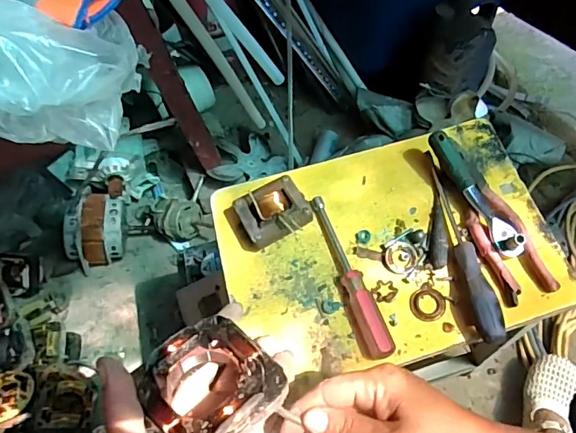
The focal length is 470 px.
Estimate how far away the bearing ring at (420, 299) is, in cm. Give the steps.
Opposite edges: (409, 303), (446, 303)
True size parallel to the image plane ≈ 3.6 cm
Size in the image = 446 − 409 = 37 px
Depth = focal length × true size / size in the image = 470 × 3.6 / 37 = 45.7 cm
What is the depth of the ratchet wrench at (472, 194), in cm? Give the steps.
Opposite edges: (430, 134), (519, 255)
True size parallel to the image plane ≈ 15.5 cm
Size in the image = √((519 − 430)² + (255 − 134)²) = 150 px
Depth = focal length × true size / size in the image = 470 × 15.5 / 150 = 48.6 cm
